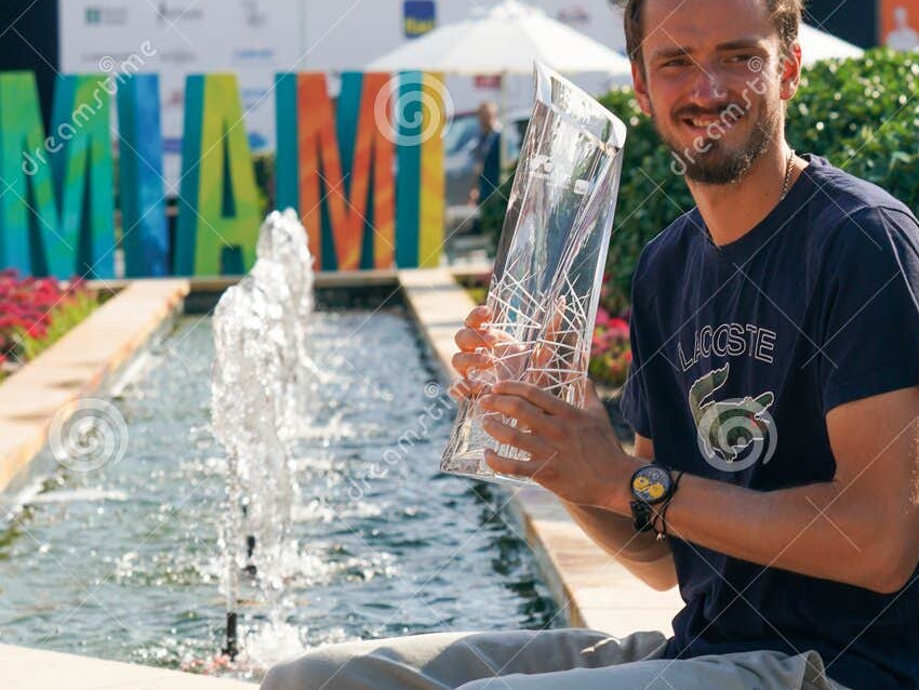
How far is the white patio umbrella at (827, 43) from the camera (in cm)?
1252.3
